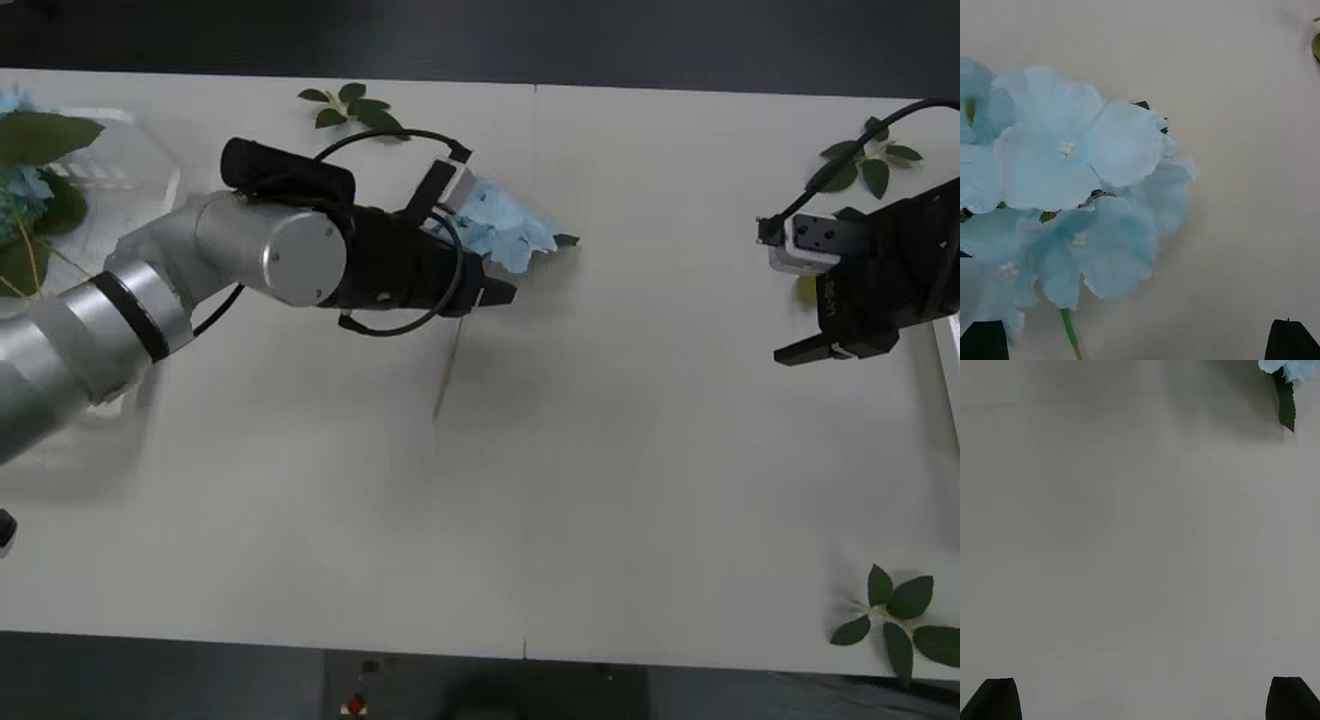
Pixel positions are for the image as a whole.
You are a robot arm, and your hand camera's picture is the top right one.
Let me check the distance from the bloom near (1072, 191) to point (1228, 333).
About 18.7 cm.
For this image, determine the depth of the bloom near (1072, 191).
About 8.9 cm.
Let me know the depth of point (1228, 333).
About 21.4 cm.
